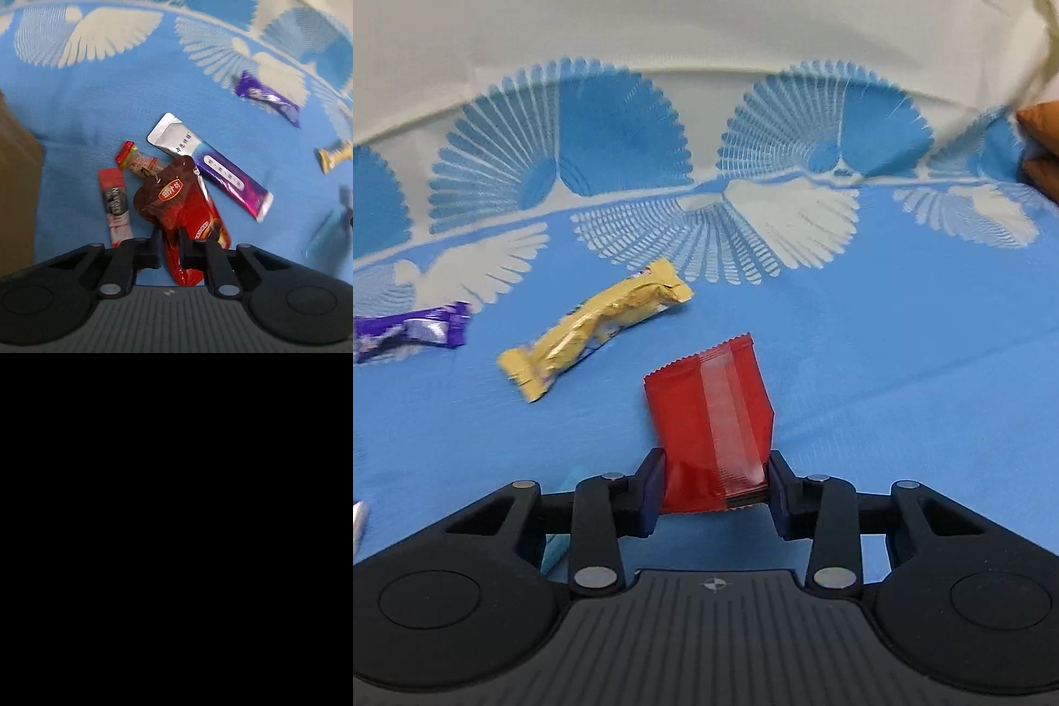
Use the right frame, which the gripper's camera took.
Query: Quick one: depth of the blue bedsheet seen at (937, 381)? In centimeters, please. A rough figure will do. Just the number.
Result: 20
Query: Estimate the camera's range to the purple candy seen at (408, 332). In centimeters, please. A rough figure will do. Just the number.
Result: 24
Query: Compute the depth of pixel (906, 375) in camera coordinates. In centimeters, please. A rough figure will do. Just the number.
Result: 21
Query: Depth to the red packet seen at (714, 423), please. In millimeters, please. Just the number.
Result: 143
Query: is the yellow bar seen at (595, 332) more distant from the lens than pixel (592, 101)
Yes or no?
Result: no
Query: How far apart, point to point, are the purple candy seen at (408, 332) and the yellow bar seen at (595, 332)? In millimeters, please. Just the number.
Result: 156
